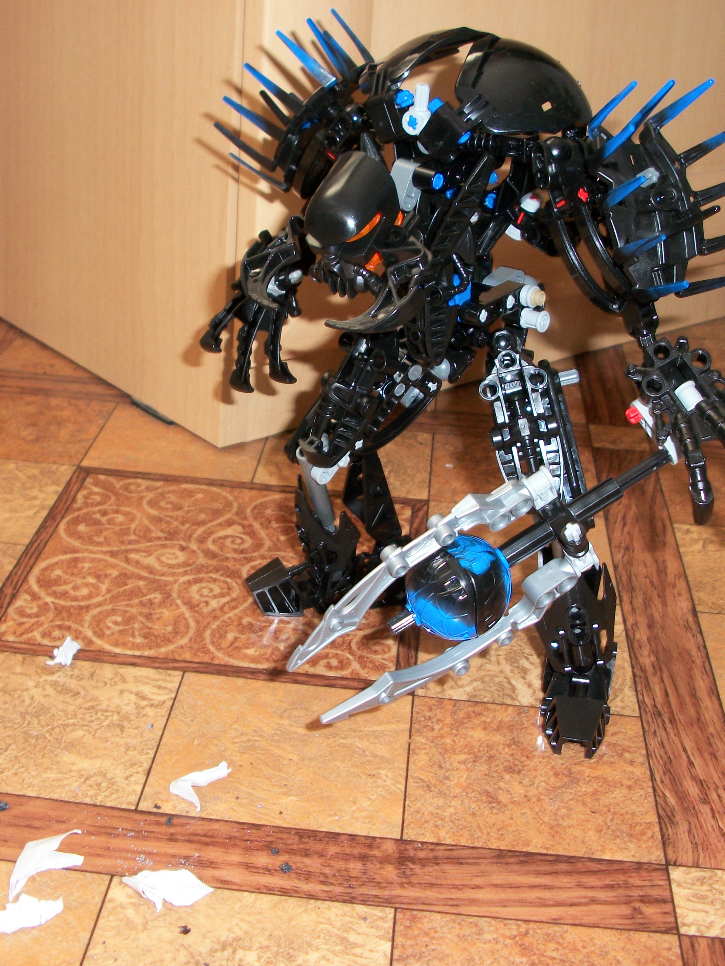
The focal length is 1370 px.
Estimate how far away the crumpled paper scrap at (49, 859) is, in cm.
40.6
